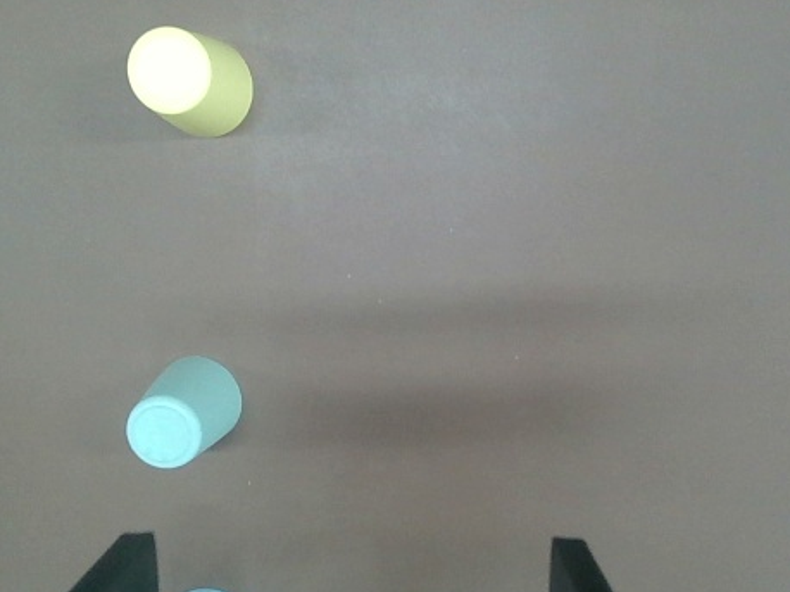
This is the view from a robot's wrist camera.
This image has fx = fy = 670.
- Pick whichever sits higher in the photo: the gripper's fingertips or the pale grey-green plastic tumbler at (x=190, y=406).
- the pale grey-green plastic tumbler at (x=190, y=406)
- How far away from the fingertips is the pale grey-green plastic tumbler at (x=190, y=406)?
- approx. 36cm
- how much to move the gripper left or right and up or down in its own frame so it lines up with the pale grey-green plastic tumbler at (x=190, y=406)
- left: 14cm; down: 5cm
